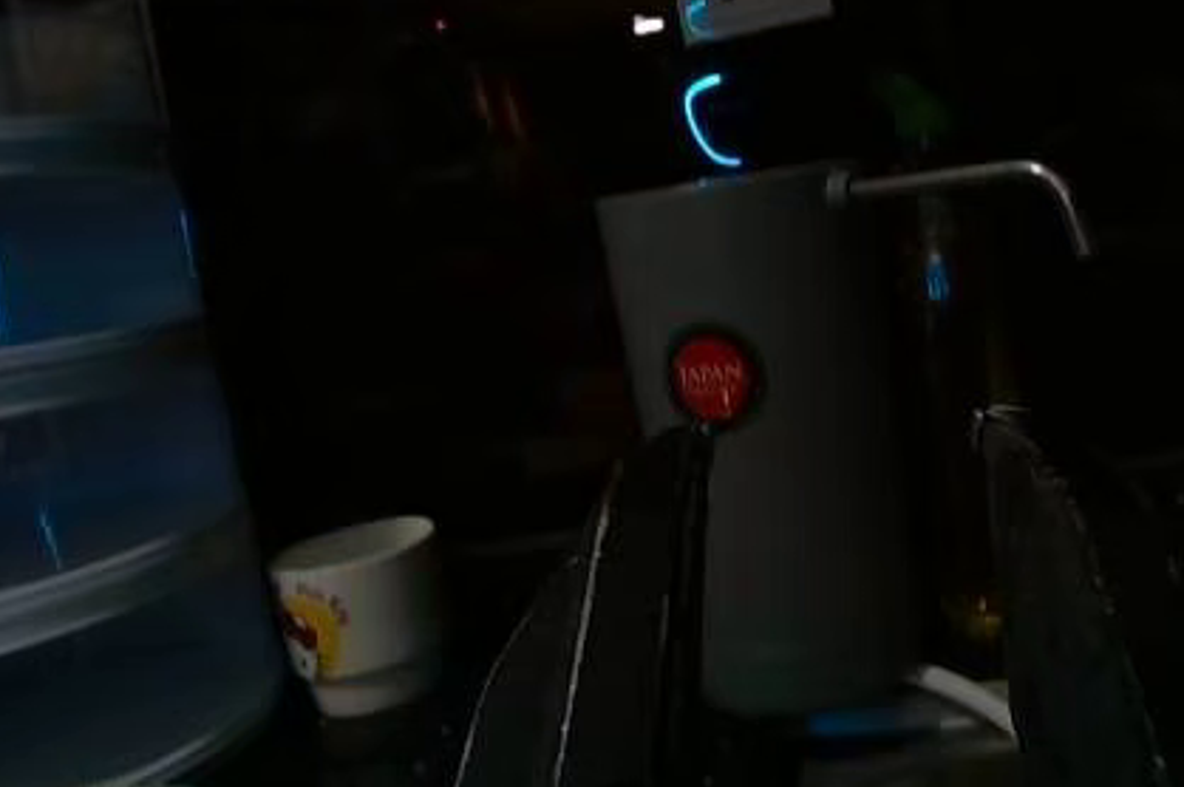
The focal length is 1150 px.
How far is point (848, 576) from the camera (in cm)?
52.1
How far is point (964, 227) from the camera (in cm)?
56.2
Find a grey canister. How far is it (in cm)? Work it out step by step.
Position in the image: (749, 259)
Opposite edges: (727, 178), (827, 707)
Apparent span = √((827 - 727)² + (707 - 178)²) = 538 px
Actual span ≈ 24.7 cm
Distance = focal length × actual span / apparent span = 1150 × 24.7 / 538 = 52.8 cm
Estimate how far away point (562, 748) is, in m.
0.07
